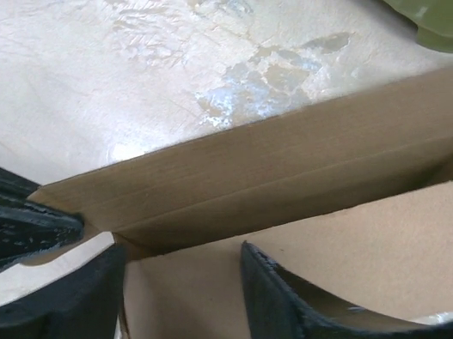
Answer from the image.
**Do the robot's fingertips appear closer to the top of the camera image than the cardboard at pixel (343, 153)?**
no

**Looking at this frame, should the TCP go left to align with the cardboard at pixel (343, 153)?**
no

